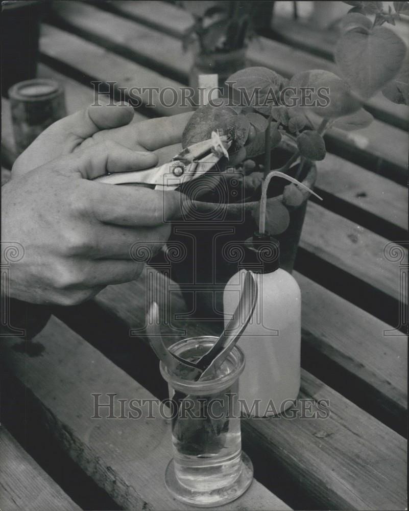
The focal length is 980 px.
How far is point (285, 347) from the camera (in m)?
0.888
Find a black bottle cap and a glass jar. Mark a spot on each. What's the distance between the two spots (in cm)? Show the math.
Black bottle cap: at (261, 253), depth ≈ 85.0 cm
Glass jar: at (206, 431), depth ≈ 82.2 cm
Gap in the image plane ≈ 15.6 cm
Depth gap = 85.0 - 82.2 = 2.8 cm
Total distance = √(gap in the image plane² + depth gap²) = √(15.6² + 2.8²) = 15.8 cm
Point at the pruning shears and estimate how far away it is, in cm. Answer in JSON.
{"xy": [176, 166], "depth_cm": 84.7}
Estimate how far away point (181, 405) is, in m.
0.817
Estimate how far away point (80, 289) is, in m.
0.882
